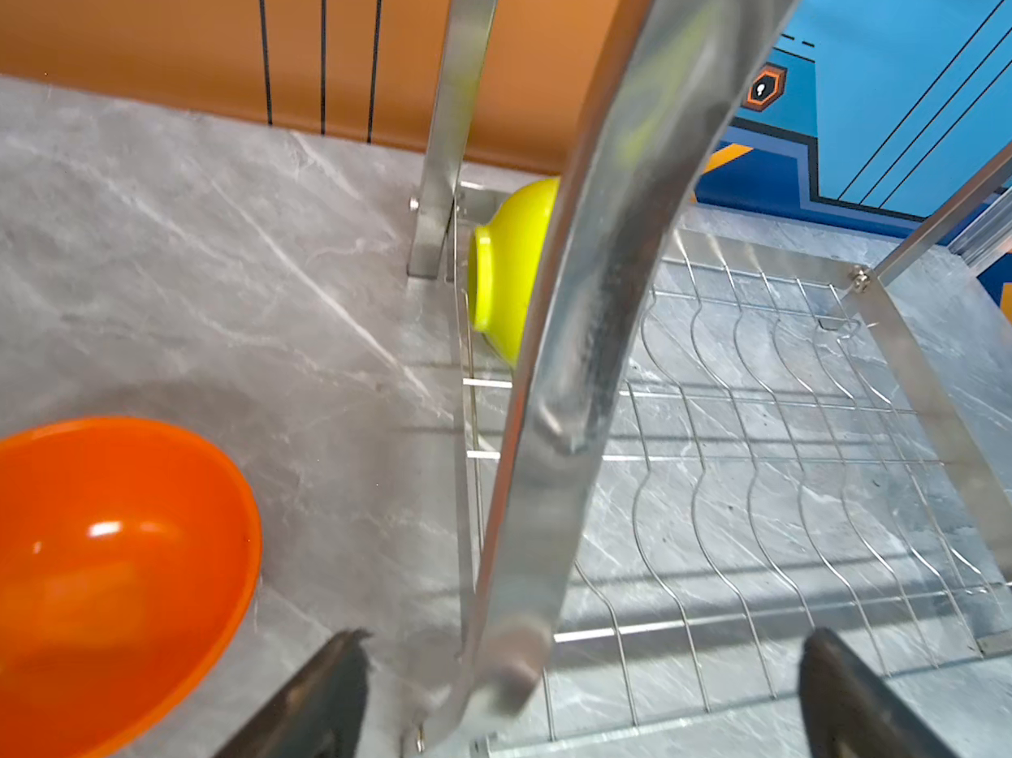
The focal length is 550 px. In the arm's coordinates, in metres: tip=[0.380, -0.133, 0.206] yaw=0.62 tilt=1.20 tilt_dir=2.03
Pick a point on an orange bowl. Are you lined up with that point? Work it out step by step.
Orange bowl: at (36, 596)
Where the gripper would land if it went straight down: (505, 710)
Offset right in the image ≈ -0.148 m
Offset up in the image ≈ 0.041 m
Image right, in the arm's axes = (cos(yaw), sin(yaw)) = (cos(0.62), sin(0.62)) = (0.814, 0.581)
Image up, in the arm's axes = (-sin(yaw), cos(yaw)) = (-0.581, 0.814)
Move = offset right · image right + offset up · image up = -0.148 · (0.814, 0.581) + 0.041 · (-0.581, 0.814) = (-0.144, -0.053) m
New position = tip + move = (0.380, -0.133) + (-0.144, -0.053) = (0.236, -0.186) m
Distance to move = √((-0.144)² + (-0.053)²) = 0.153 m
Lined up (within 0.02 m)? 0.153 ≥ 0.02, so no
